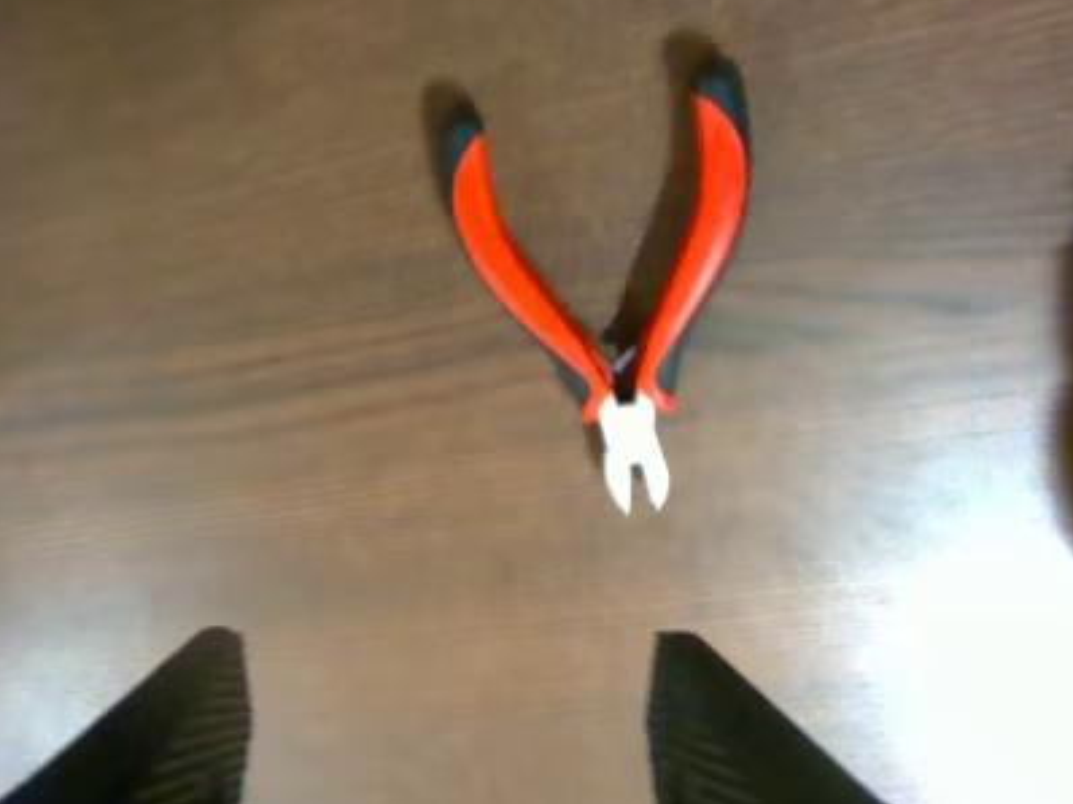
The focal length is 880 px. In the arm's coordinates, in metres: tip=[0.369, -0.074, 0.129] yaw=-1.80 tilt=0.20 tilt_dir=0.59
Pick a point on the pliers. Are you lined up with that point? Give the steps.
Pliers: pixel (624, 392)
Where the gripper would land: (529, 335)
Offset right in the picture ~ 0.026 m
Offset up in the picture ~ -0.013 m
Picture right, in the arm's axes = (cos(yaw), sin(yaw)) = (cos(-1.80), sin(-1.80)) = (-0.227, -0.974)
Picture up, in the arm's axes = (-sin(yaw), cos(yaw)) = (0.974, -0.227)
Move = offset right * picture right + offset up * picture up = 0.026 * (-0.227, -0.974) + (-0.013) * (0.974, -0.227) = (-0.019, -0.022) m
Target = tip + move = (0.369, -0.074) + (-0.019, -0.022) = (0.350, -0.096) m
Distance to move = sqrt((-0.019)**2 + (-0.022)**2) = 0.029 m
Lined up (within 0.02 m)? 0.029 >= 0.02, so no
